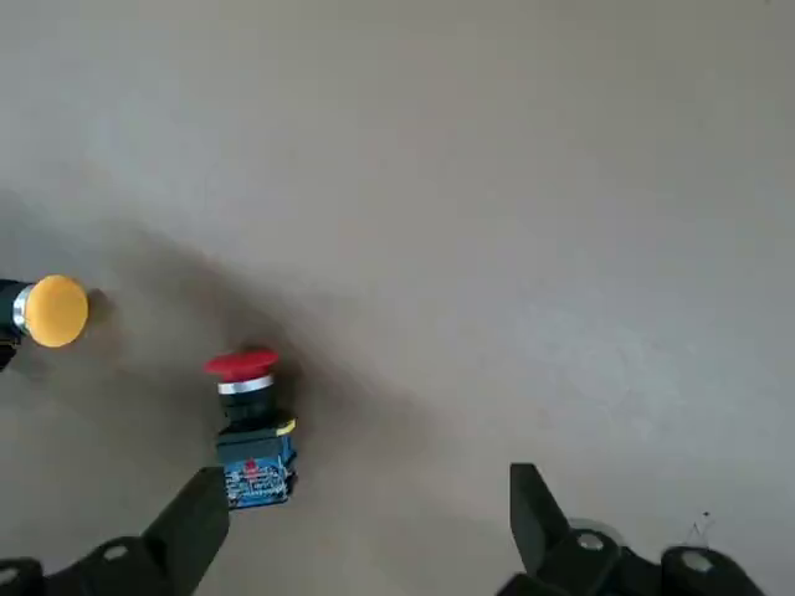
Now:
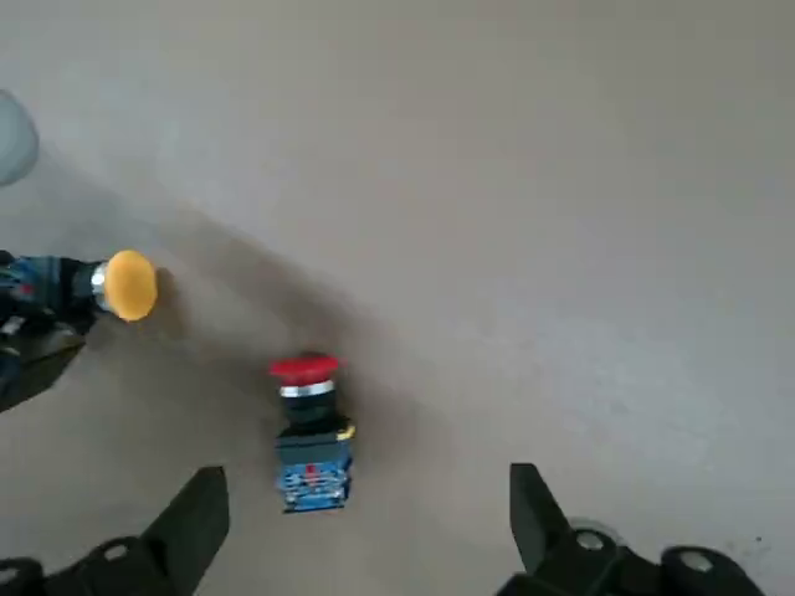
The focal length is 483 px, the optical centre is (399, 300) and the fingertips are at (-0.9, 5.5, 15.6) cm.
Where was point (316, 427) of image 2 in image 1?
[255, 423]
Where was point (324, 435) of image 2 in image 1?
[263, 430]
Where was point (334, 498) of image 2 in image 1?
[276, 493]
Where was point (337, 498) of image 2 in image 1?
[279, 493]
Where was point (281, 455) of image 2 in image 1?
[220, 453]
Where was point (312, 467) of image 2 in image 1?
[251, 463]
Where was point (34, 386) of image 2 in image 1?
out of view
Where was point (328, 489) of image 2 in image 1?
[269, 485]
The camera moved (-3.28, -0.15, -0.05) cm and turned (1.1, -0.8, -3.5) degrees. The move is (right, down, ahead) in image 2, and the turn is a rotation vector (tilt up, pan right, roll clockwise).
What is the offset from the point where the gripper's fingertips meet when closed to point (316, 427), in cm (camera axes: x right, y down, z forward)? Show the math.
In image 1: (255, 423)
Lens distortion: small
With the camera's turn undone = (255, 423) rotated by (-1.1, 0.8, 3.5) degrees = (254, 424)
Parallax in x = 254 − 316 = -62 px
Pixels from centre = 254 − 399 = -145 px
Depth = (focal length × move right − pixels from centre × move ahead) / parallax = (483 × (-3.28) − (-145) × (-0.05)) / (-62) = (-1584.24 − 7.25) / (-62) = -1591.49 / (-62) = 25.7 cm
Right of the camera = (x − centre x) × depth / focal length = (316 − 399) × 25.7 / 483 = -4.4 cm
Down from the camera = (y − centre y) × depth / focal length = (427 − 300) × 25.7 / 483 = 6.8 cm
Offset = (right, down, depth) − fingertips = (-4.4, 6.8, 25.7) − (-0.9, 5.5, 15.6) = (-3.5, 1.3, 10.1) cm
If I closed now, would that point be between the fingertips? no
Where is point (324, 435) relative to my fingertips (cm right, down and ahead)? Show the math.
In image 1: (263, 430)
Lens distortion: small
With the camera's turn undone = (263, 430) rotated by (-1.1, 0.8, 3.5) degrees = (262, 431)
Parallax in x = 262 − 324 = -62 px
Pixels from centre = 262 − 399 = -137 px
Depth = (focal length × move right − pixels from centre × move ahead) / parallax = (483 × (-3.28) − (-137) × (-0.05)) / (-62) = (-1584.24 − 6.85) / (-62) = -1591.09 / (-62) = 25.7 cm
Right of the camera = (x − centre x) × depth / focal length = (324 − 399) × 25.7 / 483 = -4.0 cm
Down from the camera = (y − centre y) × depth / focal length = (435 − 300) × 25.7 / 483 = 7.2 cm
Offset = (right, down, depth) − fingertips = (-4.0, 7.2, 25.7) − (-0.9, 5.5, 15.6) = (-3.1, 1.7, 10.1) cm
If I closed now, would that point be between the fingertips? no
